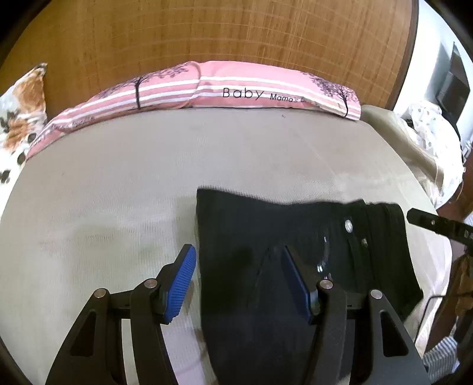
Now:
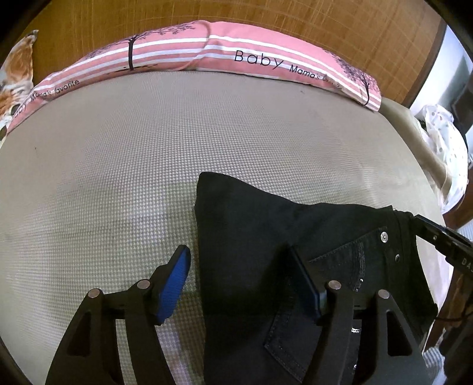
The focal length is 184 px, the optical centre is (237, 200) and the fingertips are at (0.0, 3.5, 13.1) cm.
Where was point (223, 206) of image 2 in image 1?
[216, 214]
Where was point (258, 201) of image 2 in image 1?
[245, 207]
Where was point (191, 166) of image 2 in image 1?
[192, 184]
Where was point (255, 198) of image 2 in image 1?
[243, 206]
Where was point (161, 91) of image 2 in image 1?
[166, 127]
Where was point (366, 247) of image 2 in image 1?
[331, 235]
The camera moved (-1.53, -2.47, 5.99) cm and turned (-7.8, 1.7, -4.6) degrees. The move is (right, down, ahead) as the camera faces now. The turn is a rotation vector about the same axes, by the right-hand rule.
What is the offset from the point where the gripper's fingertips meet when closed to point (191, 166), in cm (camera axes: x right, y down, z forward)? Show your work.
In image 1: (192, 184)
Lens distortion: too large to triangulate
Depth by eye ≈ 16.9 cm
Right of the camera ≈ -4.4 cm
Down from the camera ≈ -3.2 cm
From the fingertips = (right, down, depth) - fingertips = (-4.4, -3.2, 16.9) - (0.0, 3.5, 13.1) = (-4.4, -6.7, 3.8) cm
Between the fingers? no
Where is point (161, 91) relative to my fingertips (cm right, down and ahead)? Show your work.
In image 1: (166, 127)
Lens distortion: too large to triangulate
Depth by eye ≈ 22.7 cm
Right of the camera ≈ -11.5 cm
Down from the camera ≈ -16.5 cm
From the fingertips = (right, down, depth) - fingertips = (-11.5, -16.5, 22.7) - (0.0, 3.5, 13.1) = (-11.5, -20.0, 9.6) cm
Between the fingers? no
